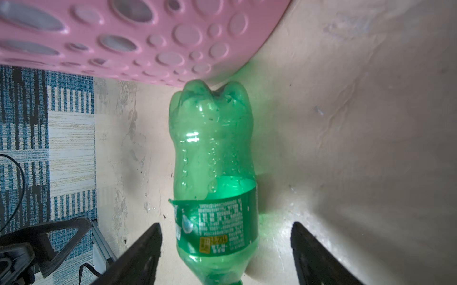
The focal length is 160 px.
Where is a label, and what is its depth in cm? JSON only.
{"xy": [216, 225], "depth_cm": 9.3}
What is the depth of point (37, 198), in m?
0.477
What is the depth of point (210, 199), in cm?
9.4
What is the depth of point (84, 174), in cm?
55.5
